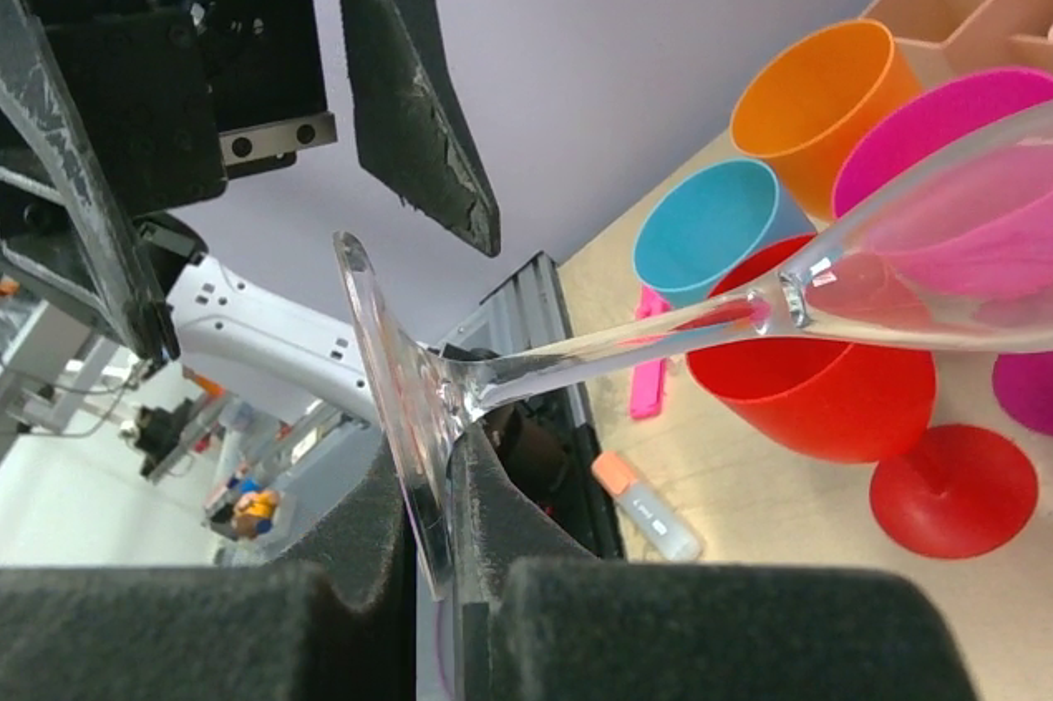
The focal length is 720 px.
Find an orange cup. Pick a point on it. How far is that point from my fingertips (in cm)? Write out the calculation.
Where the fingertips would meet: pixel (436, 433), depth ≈ 15.0 cm
Orange cup: pixel (838, 82), depth ≈ 38.2 cm
Forward = object depth − fingertip depth = 38.2 − 15.0 = 23.2 cm
Right of the fingertips ≈ 21.2 cm
Down from the fingertips ≈ -16.4 cm
Distance = √(forward² + right² + down²) = √(23.2² + 21.2² + (-16.4)²) = 35.4 cm
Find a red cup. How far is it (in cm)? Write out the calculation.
Location: (833, 396)
Edges: (700, 385), (931, 412)
Span in the image = √((931 − 700)² + (412 − 385)²) = 233 px
Real span ≈ 9.2 cm
Depth = focal length × real span / span in the image = 720 × 9.2 / 233 = 28.4 cm
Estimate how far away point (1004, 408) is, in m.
0.366
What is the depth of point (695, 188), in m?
0.390
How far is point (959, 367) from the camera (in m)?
0.395
